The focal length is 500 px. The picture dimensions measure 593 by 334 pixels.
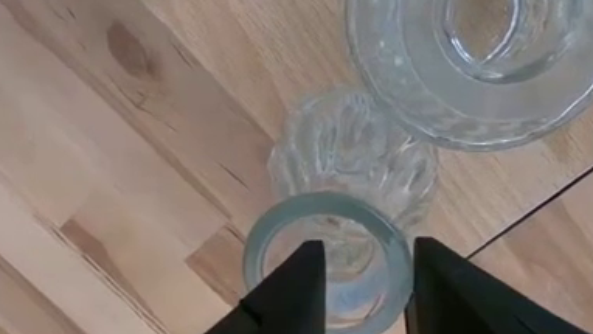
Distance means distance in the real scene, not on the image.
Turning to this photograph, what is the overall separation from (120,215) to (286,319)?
248 mm

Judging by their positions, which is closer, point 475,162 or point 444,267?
point 444,267

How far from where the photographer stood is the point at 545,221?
0.260 metres

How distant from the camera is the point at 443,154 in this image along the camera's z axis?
21.2 centimetres

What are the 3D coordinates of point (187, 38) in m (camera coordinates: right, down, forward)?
(-0.045, -0.054, 0.214)

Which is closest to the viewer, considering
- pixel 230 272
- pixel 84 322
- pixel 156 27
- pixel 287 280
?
pixel 287 280

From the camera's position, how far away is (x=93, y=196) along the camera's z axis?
295 millimetres

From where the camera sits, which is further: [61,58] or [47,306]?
[47,306]

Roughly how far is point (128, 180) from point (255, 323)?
239 millimetres

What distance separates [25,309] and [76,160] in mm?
113

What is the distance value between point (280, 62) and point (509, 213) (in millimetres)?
118

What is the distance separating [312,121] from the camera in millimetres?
216

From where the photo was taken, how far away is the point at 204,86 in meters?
0.266

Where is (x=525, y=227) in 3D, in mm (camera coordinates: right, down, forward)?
(122, 32, 262)

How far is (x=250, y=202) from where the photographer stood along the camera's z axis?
28.2 cm

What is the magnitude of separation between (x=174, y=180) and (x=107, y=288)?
0.285 ft

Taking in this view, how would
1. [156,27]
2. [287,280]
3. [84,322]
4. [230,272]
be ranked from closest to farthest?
[287,280]
[156,27]
[230,272]
[84,322]

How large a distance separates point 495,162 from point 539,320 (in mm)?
153

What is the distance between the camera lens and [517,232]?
0.264m

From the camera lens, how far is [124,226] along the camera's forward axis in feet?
0.978

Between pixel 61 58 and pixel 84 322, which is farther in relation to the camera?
pixel 84 322

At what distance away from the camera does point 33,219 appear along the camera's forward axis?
306 mm

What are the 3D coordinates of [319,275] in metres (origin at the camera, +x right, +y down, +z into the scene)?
(0.004, 0.019, 0.086)
